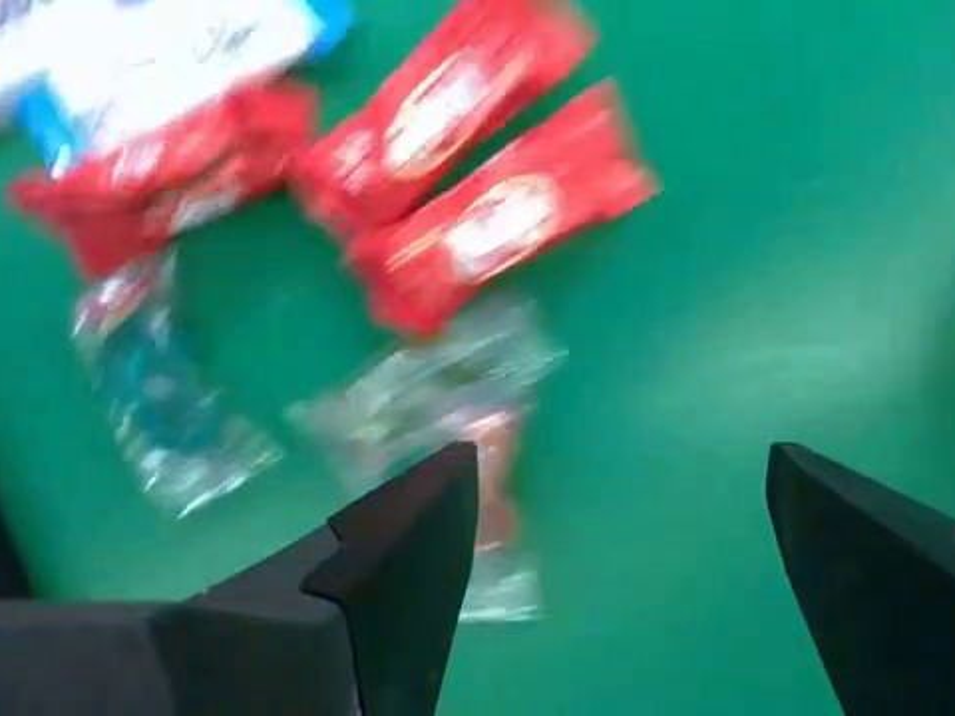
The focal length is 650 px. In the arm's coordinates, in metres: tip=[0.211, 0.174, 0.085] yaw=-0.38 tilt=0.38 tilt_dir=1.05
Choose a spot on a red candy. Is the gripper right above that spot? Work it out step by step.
Red candy: at (504, 46)
Where the gripper would land: (589, 431)
Gap right in the image ≈ -0.026 m
Gap up in the image ≈ 0.110 m
Image right, in the arm's axes = (cos(yaw), sin(yaw)) = (cos(-0.38), sin(-0.38)) = (0.929, -0.371)
Image up, in the arm's axes = (-sin(yaw), cos(yaw)) = (0.371, 0.929)
Move = gap right × image right + gap up × image up = -0.026 × (0.929, -0.371) + 0.110 × (0.371, 0.929) = (0.017, 0.112) m
New position = tip + move = (0.211, 0.174) + (0.017, 0.112) = (0.228, 0.286) m
Length of the move = √(0.017² + 0.112²) = 0.113 m
Lined up (within 0.02 m)? 0.113 ≥ 0.02, so no
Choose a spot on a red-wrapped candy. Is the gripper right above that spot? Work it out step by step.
Red-wrapped candy: at (566, 179)
Where the gripper would land: (589, 431)
Gap right in the image ≈ -0.008 m
Gap up in the image ≈ 0.074 m
Image right, in the arm's axes = (cos(yaw), sin(yaw)) = (cos(-0.38), sin(-0.38)) = (0.929, -0.371)
Image up, in the arm's axes = (-sin(yaw), cos(yaw)) = (0.371, 0.929)
Move = gap right × image right + gap up × image up = -0.008 × (0.929, -0.371) + 0.074 × (0.371, 0.929) = (0.020, 0.072) m
New position = tip + move = (0.211, 0.174) + (0.020, 0.072) = (0.231, 0.246) m
Length of the move = √(0.020² + 0.072²) = 0.075 m
Lined up (within 0.02 m)? 0.075 ≥ 0.02, so no
